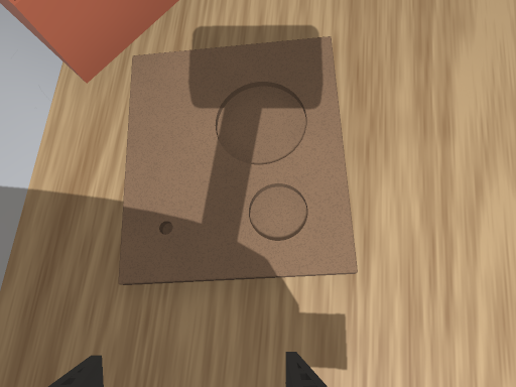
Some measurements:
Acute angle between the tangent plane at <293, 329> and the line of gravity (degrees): 90°
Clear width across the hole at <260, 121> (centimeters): 5.0 cm
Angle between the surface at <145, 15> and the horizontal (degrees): 90°
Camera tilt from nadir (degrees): 18°
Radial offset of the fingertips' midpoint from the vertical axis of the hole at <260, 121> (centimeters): 12.5 cm
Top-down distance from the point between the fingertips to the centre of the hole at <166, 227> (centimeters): 6.9 cm
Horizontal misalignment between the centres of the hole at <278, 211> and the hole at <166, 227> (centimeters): 5.9 cm
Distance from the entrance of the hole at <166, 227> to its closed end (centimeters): 0.5 cm
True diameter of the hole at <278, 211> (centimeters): 3.0 cm
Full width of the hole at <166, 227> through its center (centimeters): 0.7 cm
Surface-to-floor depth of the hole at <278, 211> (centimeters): 0.6 cm
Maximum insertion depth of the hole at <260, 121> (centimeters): 0.5 cm
